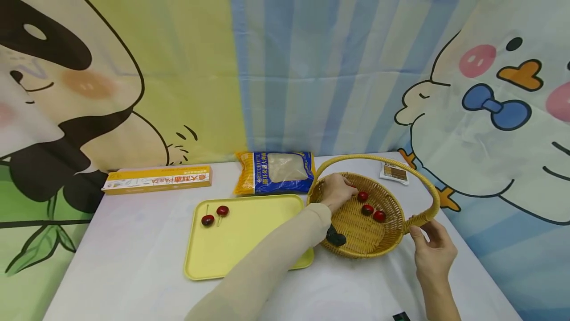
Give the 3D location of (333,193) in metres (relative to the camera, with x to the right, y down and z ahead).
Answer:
(0.105, 0.082, 0.480)

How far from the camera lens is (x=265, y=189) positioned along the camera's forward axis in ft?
2.02

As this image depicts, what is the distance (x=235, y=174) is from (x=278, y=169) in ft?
0.48

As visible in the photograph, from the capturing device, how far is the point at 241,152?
2.310 ft

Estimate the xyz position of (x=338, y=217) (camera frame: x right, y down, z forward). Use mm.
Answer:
(145, 179, 591)

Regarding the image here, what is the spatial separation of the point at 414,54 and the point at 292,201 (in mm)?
540

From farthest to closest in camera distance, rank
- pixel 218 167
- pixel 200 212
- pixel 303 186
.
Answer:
pixel 218 167
pixel 303 186
pixel 200 212

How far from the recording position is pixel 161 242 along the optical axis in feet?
1.67

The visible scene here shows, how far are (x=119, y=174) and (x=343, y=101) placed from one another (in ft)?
2.27

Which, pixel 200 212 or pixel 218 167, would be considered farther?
pixel 218 167

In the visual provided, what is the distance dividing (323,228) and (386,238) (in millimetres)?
246

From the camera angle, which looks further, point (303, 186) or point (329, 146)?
point (329, 146)

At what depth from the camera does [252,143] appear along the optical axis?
0.67 m

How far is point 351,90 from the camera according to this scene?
58.6 centimetres

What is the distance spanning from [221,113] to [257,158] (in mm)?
184

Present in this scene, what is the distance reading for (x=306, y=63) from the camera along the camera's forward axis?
487 mm

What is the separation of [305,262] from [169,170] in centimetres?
47.8

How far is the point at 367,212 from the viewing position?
59.8cm

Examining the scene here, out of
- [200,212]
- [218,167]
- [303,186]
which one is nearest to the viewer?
[200,212]

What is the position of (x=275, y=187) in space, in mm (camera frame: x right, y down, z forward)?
(-36, 88, 616)

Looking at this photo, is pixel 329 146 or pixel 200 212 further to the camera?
pixel 329 146

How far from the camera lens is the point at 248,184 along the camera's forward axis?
0.60m

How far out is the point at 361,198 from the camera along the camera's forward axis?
625mm
